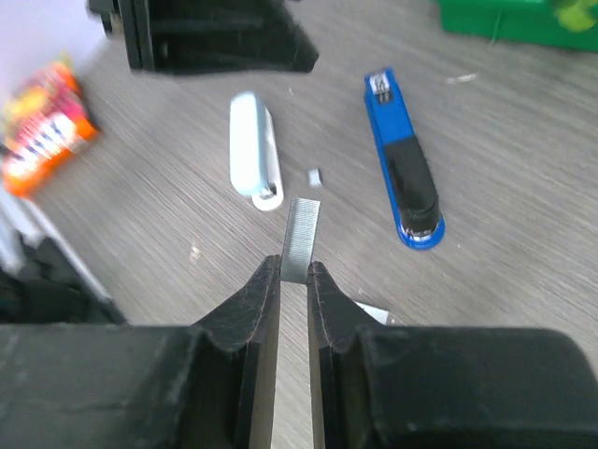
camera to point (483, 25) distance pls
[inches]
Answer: It's about 11.8 inches away.
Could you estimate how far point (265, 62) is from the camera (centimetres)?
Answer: Approximately 17.5 centimetres.
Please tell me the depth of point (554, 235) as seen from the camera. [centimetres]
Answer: 26.4 centimetres, roughly.
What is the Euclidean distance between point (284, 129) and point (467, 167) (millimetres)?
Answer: 170 millimetres or so.
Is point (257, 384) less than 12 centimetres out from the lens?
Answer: Yes.
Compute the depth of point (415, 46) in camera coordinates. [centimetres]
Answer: It's roughly 33.4 centimetres from the lens.
